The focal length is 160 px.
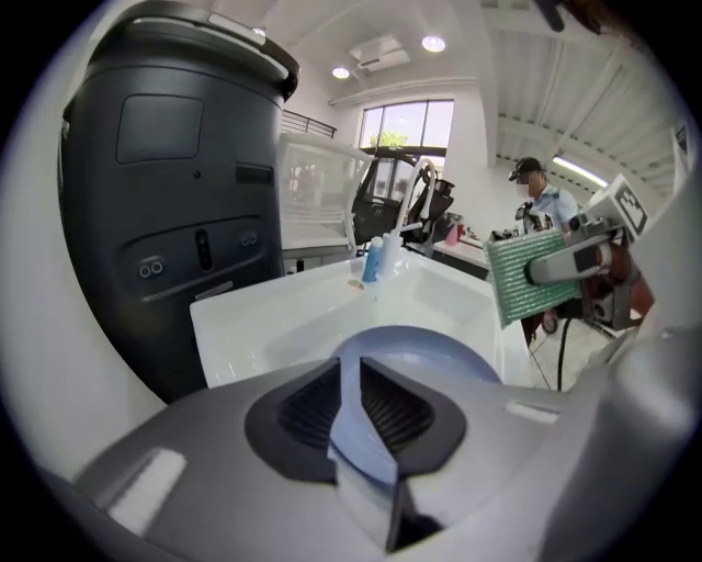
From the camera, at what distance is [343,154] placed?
57.9 cm

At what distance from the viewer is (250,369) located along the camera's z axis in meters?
0.156

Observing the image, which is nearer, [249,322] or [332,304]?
[249,322]

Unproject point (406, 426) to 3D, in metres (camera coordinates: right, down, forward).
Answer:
(0.026, 0.072, 0.063)

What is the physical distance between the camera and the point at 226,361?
14.9cm

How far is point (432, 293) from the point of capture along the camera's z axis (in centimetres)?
54.7

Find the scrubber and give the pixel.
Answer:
(512, 284)

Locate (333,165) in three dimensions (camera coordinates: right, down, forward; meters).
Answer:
(-0.080, -0.479, 0.604)

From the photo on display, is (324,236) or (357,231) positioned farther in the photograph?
(357,231)

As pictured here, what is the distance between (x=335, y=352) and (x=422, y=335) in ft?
0.522

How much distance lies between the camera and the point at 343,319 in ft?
1.060

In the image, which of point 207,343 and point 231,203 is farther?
point 231,203

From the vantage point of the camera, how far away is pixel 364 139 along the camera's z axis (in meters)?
4.518

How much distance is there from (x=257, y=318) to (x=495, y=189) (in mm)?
4720

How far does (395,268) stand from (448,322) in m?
0.259

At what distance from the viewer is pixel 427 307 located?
558 mm

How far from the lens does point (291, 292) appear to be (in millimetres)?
306

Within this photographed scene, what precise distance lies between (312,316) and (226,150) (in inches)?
15.11

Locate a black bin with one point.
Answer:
[174,199]
